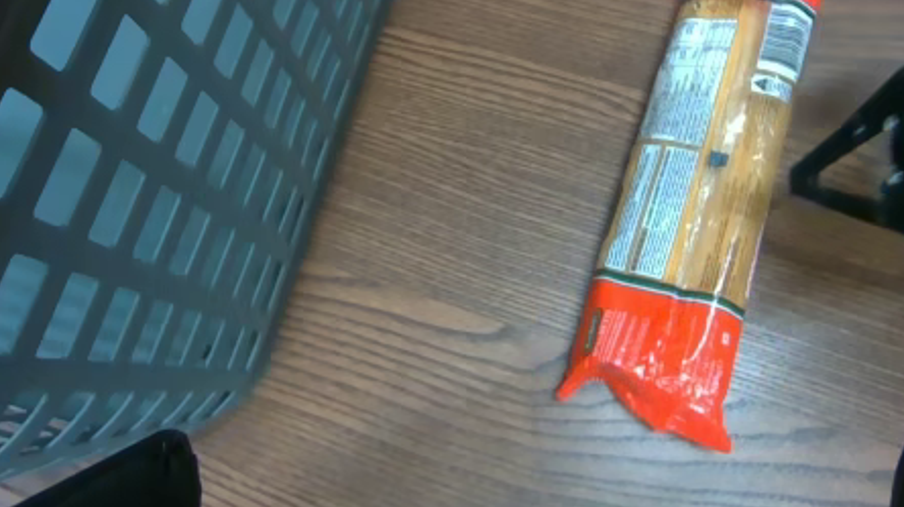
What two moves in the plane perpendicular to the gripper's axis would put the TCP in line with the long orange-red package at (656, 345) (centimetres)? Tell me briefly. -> Move 6.0 cm right and 11.9 cm down.
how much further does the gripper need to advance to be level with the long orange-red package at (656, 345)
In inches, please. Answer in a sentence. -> The approach depth from the fingertips to the long orange-red package at (656, 345) is about 7.8 in.
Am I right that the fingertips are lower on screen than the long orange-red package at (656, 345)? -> Yes.
